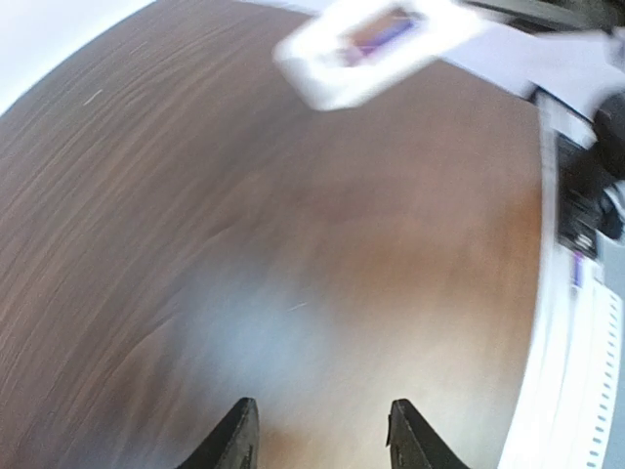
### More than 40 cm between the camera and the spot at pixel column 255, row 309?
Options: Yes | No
No

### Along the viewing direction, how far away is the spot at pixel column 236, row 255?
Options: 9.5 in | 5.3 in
9.5 in

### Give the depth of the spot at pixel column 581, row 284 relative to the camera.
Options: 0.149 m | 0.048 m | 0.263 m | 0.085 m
0.263 m

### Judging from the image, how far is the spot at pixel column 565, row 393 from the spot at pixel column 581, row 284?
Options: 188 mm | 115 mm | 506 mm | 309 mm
115 mm

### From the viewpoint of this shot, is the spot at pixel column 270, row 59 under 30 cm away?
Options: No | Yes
No

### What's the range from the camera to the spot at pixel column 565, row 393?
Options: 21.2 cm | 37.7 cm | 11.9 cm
21.2 cm

